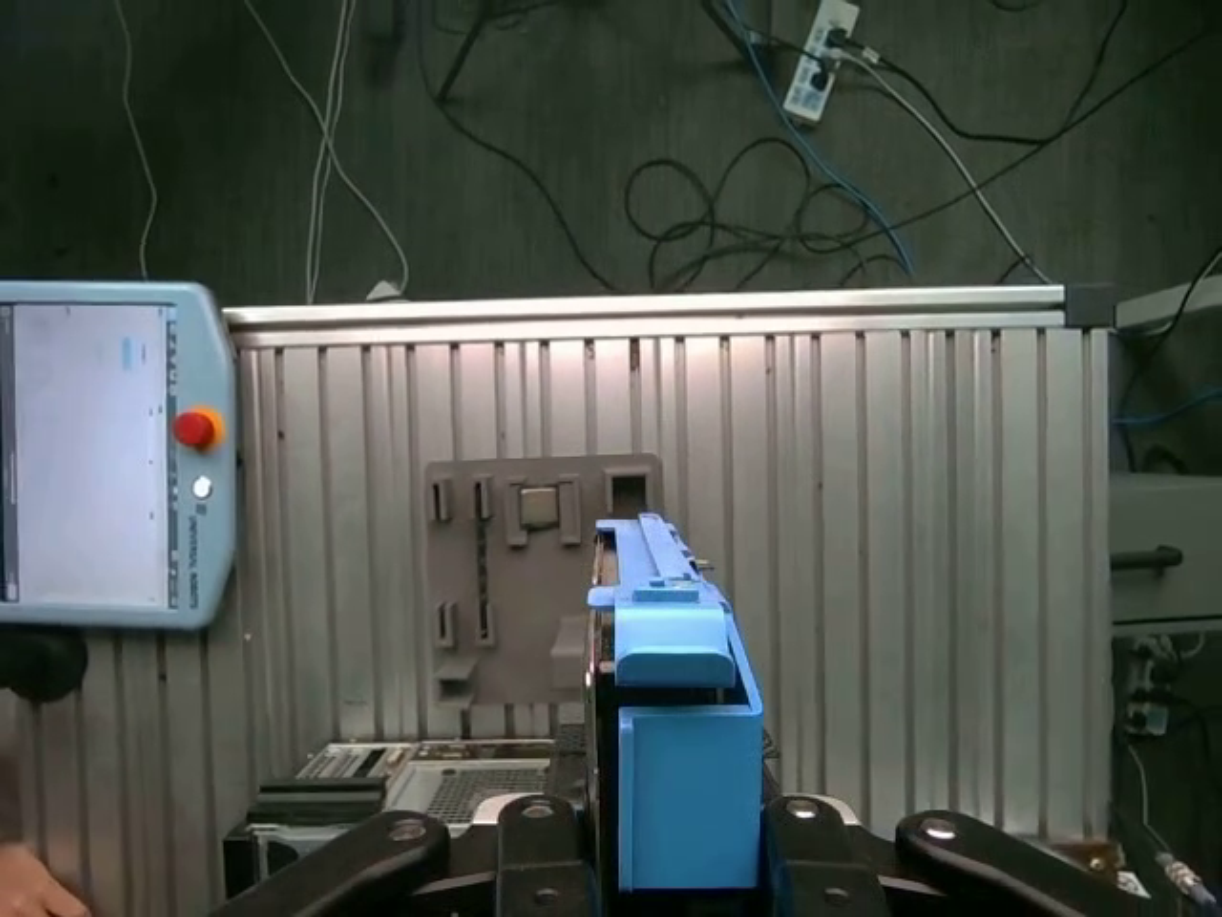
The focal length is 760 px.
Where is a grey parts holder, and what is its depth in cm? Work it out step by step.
Location: (510, 520)
Endpoints: (540, 458), (550, 703)
Apparent size = √((550 − 540)² + (703 − 458)²) = 245 px
Real size ≈ 21.8 cm
Depth = focal length × real size ÷ apparent size = 760 × 21.8 ÷ 245 = 67.6 cm
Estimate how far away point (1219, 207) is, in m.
1.485
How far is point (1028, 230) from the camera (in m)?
1.494
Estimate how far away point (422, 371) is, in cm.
67.6
